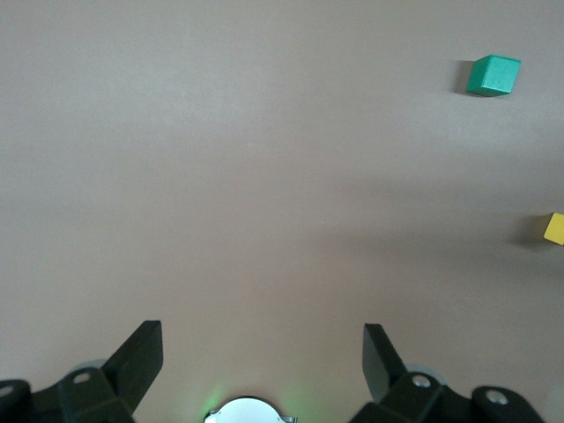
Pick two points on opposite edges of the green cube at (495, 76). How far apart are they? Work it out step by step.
Real span: about 6.5 cm
Opposite edges: (471, 71), (514, 80)
Span in pixels = sqrt((514 - 471)^2 + (80 - 71)^2) = 44 px
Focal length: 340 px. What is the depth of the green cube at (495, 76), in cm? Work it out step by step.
Depth = focal length * real span / span in pixels = 340 * 6.5 / 44 = 50.2 cm
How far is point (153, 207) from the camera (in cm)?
63.5
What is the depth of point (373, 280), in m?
0.66
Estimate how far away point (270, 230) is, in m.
0.64
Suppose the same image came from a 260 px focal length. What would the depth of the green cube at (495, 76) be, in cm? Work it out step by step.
Depth = focal length * real span / span in pixels = 260 * 6.5 / 44 = 38.4 cm
